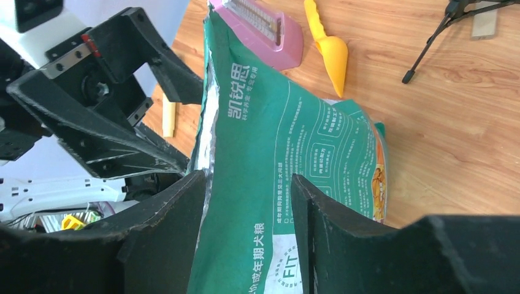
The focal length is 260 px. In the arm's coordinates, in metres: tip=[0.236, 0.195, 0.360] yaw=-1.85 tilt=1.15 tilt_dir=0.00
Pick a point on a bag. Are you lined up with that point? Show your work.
Bag: pixel (275, 134)
Spot straight below the gripper: (364, 189)
Error right in the image ~ -0.003 m
Error up in the image ~ 0.032 m
Image right, in the arm's axes = (cos(yaw), sin(yaw)) = (cos(-1.85), sin(-1.85)) = (-0.276, -0.961)
Image up, in the arm's axes = (-sin(yaw), cos(yaw)) = (0.961, -0.276)
Move = error right * image right + error up * image up = -0.003 * (-0.276, -0.961) + 0.032 * (0.961, -0.276) = (0.032, -0.006) m
New position = tip + move = (0.236, 0.195) + (0.032, -0.006) = (0.268, 0.189) m
Distance to move = sqrt(0.032**2 + (-0.006)**2) = 0.033 m
Lined up (within 0.02 m)? 0.033 >= 0.02, so no
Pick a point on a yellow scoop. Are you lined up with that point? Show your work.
Yellow scoop: pixel (333, 49)
Spot straight below the gripper: (364, 189)
Error right in the image ~ -0.021 m
Error up in the image ~ 0.230 m
Image right, in the arm's axes = (cos(yaw), sin(yaw)) = (cos(-1.85), sin(-1.85)) = (-0.276, -0.961)
Image up, in the arm's axes = (-sin(yaw), cos(yaw)) = (0.961, -0.276)
Move = error right * image right + error up * image up = -0.021 * (-0.276, -0.961) + 0.230 * (0.961, -0.276) = (0.227, -0.043) m
New position = tip + move = (0.236, 0.195) + (0.227, -0.043) = (0.463, 0.152) m
Distance to move = sqrt(0.227**2 + (-0.043)**2) = 0.231 m
Lined up (within 0.02 m)? 0.231 >= 0.02, so no
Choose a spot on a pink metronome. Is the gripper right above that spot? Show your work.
Pink metronome: pixel (266, 30)
Spot straight below the gripper: (364, 189)
Error right in the image ~ -0.129 m
Error up in the image ~ 0.282 m
Image right, in the arm's axes = (cos(yaw), sin(yaw)) = (cos(-1.85), sin(-1.85)) = (-0.276, -0.961)
Image up, in the arm's axes = (-sin(yaw), cos(yaw)) = (0.961, -0.276)
Move = error right * image right + error up * image up = -0.129 * (-0.276, -0.961) + 0.282 * (0.961, -0.276) = (0.307, 0.046) m
New position = tip + move = (0.236, 0.195) + (0.307, 0.046) = (0.543, 0.241) m
Distance to move = sqrt(0.307**2 + 0.046**2) = 0.310 m
Lined up (within 0.02 m)? 0.310 >= 0.02, so no
